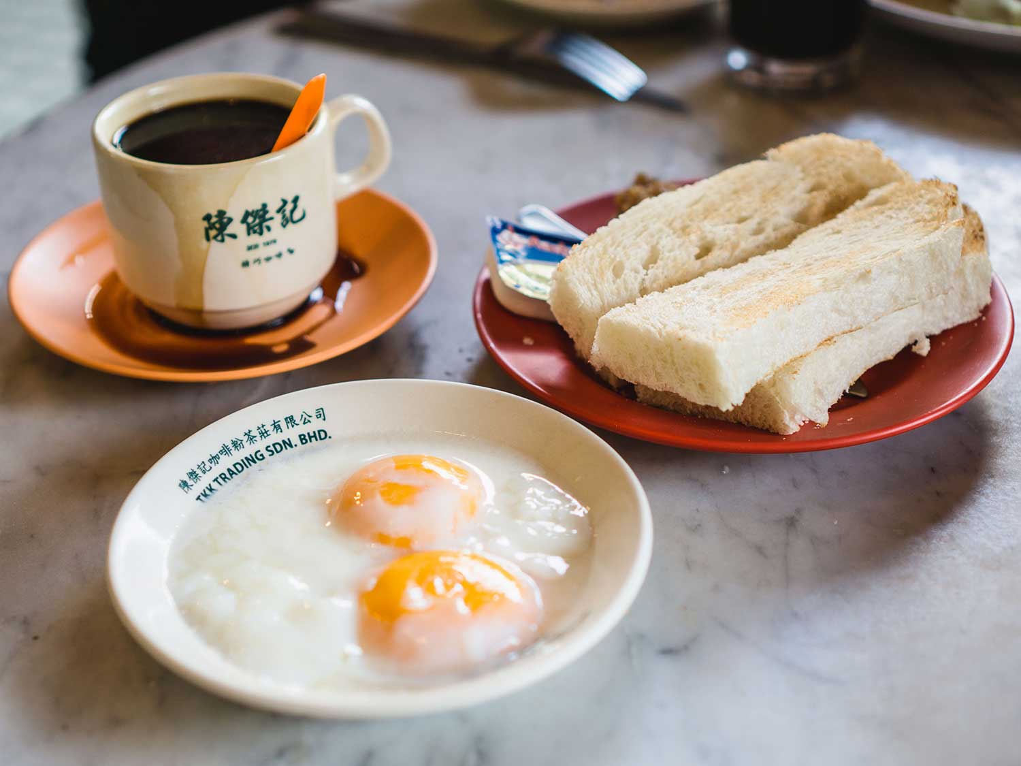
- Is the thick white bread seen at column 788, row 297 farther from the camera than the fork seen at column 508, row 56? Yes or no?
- No.
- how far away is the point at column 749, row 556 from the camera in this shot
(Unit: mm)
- It's roughly 429 millimetres from the lens.
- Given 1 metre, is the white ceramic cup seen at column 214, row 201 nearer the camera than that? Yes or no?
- Yes.
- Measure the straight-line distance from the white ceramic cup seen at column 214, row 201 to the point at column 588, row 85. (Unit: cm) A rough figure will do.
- I get 29 centimetres.
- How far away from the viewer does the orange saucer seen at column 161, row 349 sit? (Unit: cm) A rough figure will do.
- 50 centimetres or so.
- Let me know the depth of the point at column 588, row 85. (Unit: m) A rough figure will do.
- Depth: 0.72 metres.
